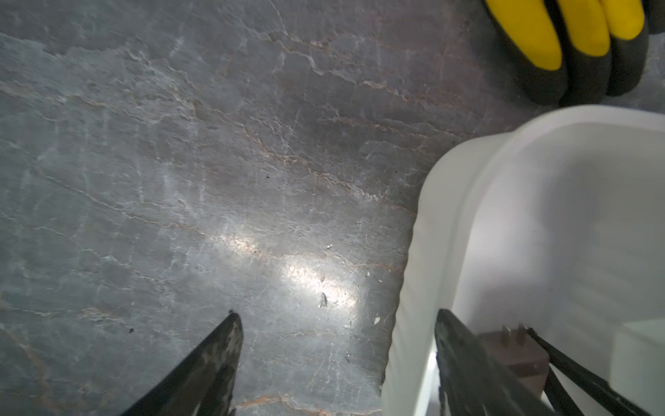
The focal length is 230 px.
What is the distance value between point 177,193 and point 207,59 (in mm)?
76

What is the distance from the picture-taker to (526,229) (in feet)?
0.555

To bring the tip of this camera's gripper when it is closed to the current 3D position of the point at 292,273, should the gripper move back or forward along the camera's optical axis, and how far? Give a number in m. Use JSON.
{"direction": "forward", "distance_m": 0.065}

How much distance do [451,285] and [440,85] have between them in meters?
0.111

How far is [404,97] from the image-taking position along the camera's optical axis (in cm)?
14.3

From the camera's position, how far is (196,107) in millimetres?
134

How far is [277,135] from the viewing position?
5.56 inches

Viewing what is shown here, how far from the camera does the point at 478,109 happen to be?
148 millimetres

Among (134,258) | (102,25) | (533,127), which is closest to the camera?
(533,127)

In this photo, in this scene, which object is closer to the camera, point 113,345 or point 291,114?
point 291,114

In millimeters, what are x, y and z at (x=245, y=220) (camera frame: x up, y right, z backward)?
(-10, -58, -150)

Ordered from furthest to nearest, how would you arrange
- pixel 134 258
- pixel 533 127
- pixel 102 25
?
pixel 134 258
pixel 102 25
pixel 533 127

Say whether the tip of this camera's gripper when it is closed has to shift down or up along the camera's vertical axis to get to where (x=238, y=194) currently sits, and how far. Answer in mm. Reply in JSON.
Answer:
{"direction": "up", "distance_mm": 56}

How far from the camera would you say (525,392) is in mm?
59

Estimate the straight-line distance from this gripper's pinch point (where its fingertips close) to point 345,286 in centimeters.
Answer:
7.1

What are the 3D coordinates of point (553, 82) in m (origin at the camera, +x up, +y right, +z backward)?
(0.066, 0.128, -0.135)

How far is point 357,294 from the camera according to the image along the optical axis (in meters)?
0.168

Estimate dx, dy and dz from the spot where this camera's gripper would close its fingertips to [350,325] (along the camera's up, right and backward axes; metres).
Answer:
(-0.035, 0.012, -0.078)

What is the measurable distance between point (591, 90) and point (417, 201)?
116 millimetres

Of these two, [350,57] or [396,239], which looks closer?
[350,57]

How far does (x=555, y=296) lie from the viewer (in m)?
0.185

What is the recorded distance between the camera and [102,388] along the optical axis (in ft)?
0.544

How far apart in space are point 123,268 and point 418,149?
20.4 centimetres

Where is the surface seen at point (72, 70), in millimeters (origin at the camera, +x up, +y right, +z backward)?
(67, -141, -125)

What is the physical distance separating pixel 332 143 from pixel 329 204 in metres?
0.036

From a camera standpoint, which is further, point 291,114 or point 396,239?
point 396,239

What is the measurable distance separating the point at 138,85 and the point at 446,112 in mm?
181
